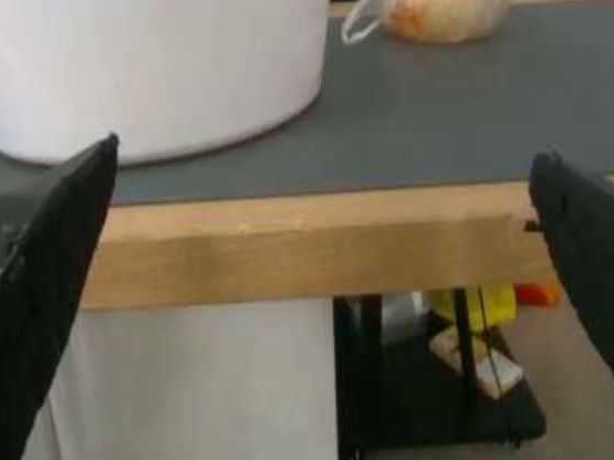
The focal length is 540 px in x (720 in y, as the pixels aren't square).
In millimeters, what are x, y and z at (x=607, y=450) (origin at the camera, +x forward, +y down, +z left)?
(1215, 354, -647)

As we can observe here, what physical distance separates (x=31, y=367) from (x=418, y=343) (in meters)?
1.35

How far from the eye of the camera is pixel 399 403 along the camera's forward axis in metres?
1.24

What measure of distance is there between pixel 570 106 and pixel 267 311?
2.563 feet

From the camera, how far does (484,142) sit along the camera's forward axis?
0.24m

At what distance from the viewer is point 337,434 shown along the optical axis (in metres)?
1.11

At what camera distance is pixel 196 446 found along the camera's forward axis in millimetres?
1093

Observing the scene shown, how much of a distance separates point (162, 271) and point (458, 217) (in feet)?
0.34

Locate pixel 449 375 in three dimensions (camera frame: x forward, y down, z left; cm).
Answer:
(129.7, 25.1, -33.2)

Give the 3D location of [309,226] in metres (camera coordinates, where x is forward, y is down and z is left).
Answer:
(0.188, -0.001, -0.001)

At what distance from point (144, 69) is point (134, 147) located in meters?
0.03

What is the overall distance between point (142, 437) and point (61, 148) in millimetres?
948

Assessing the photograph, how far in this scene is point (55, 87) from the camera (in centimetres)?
21.1

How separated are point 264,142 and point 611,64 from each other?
0.22 meters

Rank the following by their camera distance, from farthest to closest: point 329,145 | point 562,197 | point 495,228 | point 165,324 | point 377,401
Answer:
point 377,401
point 165,324
point 329,145
point 495,228
point 562,197

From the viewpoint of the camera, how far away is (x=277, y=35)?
23.5cm

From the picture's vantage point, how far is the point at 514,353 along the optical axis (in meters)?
1.47

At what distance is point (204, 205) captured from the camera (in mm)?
202

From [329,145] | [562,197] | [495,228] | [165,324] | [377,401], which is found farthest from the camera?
[377,401]

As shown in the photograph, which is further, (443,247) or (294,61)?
(294,61)

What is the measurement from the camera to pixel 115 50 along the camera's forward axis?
20.4 cm

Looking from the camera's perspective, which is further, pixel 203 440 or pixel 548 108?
pixel 203 440

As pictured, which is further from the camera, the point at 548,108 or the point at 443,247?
the point at 548,108
